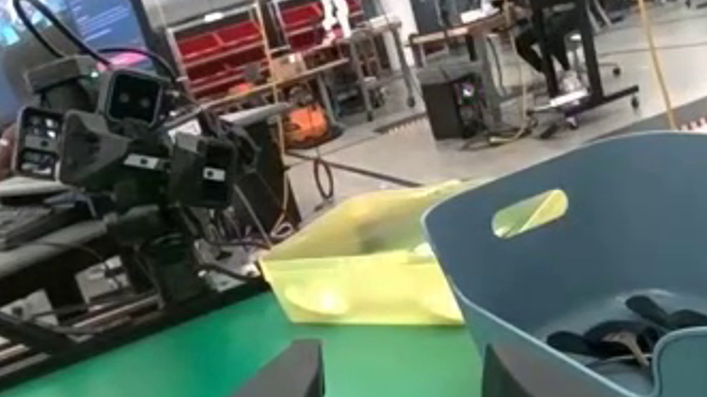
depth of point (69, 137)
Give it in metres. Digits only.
0.55

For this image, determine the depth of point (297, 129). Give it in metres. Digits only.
5.77

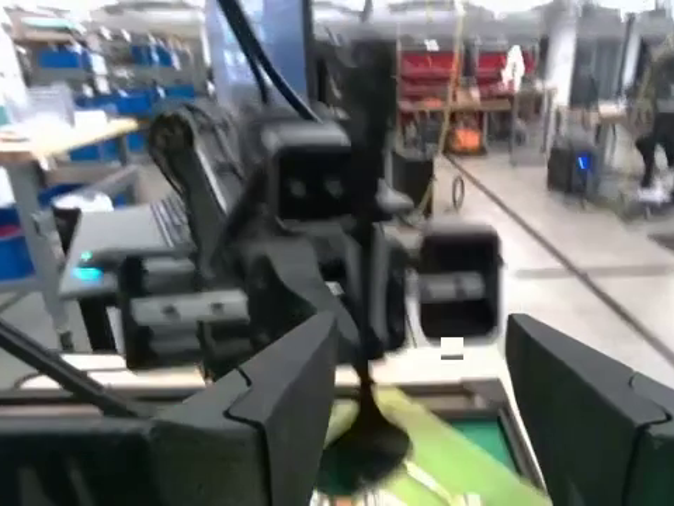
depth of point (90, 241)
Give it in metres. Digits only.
1.16

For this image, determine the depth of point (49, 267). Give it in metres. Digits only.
2.20

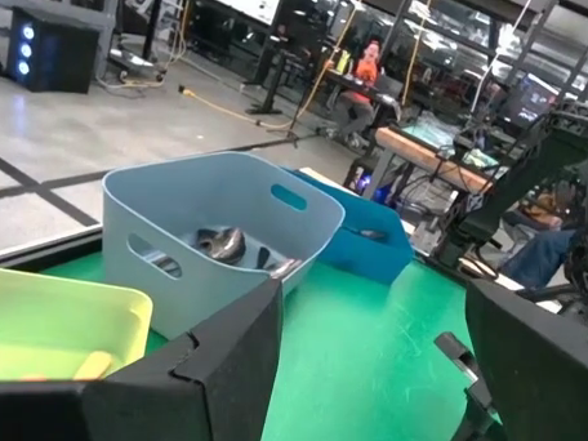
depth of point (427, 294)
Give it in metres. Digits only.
0.68

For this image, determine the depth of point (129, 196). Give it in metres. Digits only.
0.43

